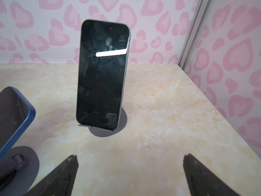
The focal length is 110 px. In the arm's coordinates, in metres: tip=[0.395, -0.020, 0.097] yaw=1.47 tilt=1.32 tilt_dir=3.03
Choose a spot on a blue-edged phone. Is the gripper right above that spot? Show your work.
Blue-edged phone: at (3, 118)
Going straight down, the gripper lands at: (126, 189)
Offset right in the picture: about -0.142 m
Offset up in the picture: about 0.044 m
Picture right, in the arm's axes = (cos(yaw), sin(yaw)) = (cos(1.47), sin(1.47)) = (0.101, 0.995)
Picture up, in the arm's axes = (-sin(yaw), cos(yaw)) = (-0.995, 0.101)
Move = offset right * picture right + offset up * picture up = -0.142 * (0.101, 0.995) + 0.044 * (-0.995, 0.101) = (-0.058, -0.137) m
Target = tip + move = (0.395, -0.020) + (-0.058, -0.137) = (0.337, -0.157) m
Length of the move = sqrt((-0.058)^2 + (-0.137)^2) = 0.149 m
Lined up (within 0.02 m)? 0.149 >= 0.02, so no
